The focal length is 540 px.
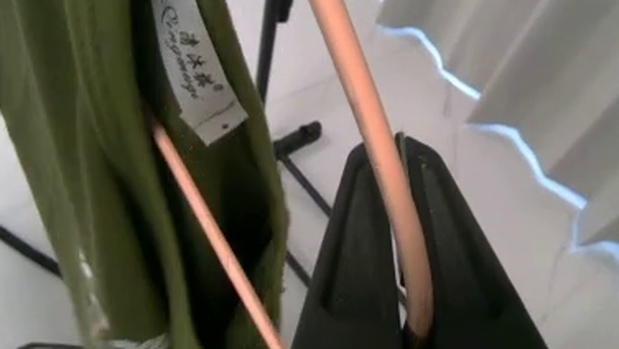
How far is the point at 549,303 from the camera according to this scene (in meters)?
1.20

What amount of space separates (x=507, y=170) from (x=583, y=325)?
0.42 m

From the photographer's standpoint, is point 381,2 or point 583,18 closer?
point 583,18

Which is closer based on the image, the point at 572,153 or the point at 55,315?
the point at 55,315

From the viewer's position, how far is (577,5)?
1.09 m

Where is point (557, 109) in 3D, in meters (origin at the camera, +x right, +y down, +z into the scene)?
(0.612, -0.161, 1.275)

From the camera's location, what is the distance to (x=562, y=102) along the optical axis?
4.105 ft

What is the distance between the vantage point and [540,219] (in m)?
1.31

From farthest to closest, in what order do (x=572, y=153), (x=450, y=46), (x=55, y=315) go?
(x=450, y=46) > (x=572, y=153) > (x=55, y=315)

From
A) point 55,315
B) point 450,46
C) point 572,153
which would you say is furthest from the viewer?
point 450,46

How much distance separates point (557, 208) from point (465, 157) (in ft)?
0.89

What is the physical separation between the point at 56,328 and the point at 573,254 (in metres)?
1.15

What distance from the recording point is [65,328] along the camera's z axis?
100.1 cm

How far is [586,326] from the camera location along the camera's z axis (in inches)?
46.50

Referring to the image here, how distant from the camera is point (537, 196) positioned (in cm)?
135.1

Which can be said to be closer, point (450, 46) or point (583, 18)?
point (583, 18)

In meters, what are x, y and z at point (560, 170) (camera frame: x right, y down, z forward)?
(0.644, -0.011, 1.325)

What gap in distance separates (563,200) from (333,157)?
620 mm

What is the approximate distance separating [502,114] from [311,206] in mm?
581

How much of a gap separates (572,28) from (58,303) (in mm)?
1188

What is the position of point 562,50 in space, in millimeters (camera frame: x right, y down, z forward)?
(578, -285, 1178)

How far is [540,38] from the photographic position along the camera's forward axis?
1.18 meters

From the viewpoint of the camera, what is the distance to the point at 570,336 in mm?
1160
